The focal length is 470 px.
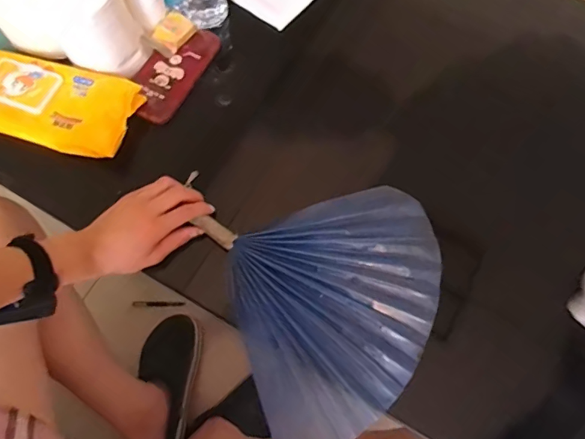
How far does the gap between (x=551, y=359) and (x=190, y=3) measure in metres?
0.708

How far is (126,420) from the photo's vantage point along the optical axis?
767 mm

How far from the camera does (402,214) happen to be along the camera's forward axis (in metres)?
0.595

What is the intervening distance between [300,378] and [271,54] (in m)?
0.594

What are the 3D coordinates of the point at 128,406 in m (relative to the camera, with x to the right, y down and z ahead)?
(-0.263, 0.300, 0.772)

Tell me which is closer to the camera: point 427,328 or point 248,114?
point 427,328

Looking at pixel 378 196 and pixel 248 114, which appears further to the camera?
pixel 248 114

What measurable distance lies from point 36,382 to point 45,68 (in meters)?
0.459

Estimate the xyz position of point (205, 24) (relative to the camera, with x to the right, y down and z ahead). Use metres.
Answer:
(-0.131, -0.293, 0.698)

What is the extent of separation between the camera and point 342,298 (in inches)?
22.21

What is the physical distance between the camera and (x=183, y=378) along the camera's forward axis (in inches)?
33.93

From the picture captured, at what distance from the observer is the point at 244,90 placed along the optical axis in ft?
2.924

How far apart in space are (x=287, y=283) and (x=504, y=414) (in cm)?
37.3

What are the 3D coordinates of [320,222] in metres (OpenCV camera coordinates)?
(0.036, 0.003, 0.596)

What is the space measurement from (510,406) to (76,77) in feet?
2.441

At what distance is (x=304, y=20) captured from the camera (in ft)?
2.798

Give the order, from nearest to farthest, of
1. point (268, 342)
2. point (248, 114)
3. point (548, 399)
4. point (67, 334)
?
point (268, 342)
point (548, 399)
point (67, 334)
point (248, 114)

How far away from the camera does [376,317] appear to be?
0.564m

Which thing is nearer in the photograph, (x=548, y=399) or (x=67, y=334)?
(x=548, y=399)

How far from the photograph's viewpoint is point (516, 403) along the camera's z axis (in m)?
0.662

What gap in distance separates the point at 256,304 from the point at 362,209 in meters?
0.178

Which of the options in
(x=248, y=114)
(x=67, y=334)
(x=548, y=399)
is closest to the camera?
(x=548, y=399)

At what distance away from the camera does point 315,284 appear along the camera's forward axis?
1.880ft
